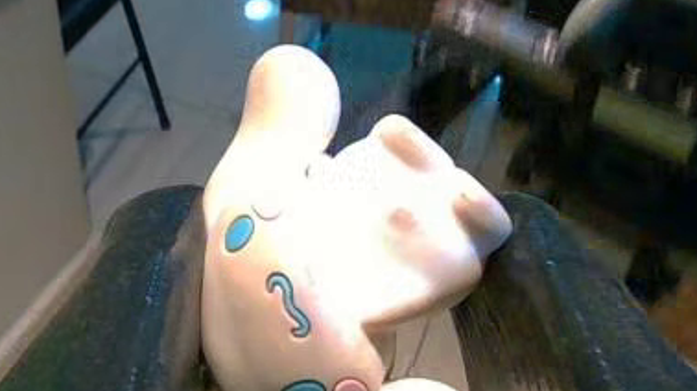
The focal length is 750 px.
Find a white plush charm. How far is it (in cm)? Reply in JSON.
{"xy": [347, 244], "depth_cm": 8.2}
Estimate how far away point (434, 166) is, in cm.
8.9
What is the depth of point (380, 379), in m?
0.082
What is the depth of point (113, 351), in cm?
6.3
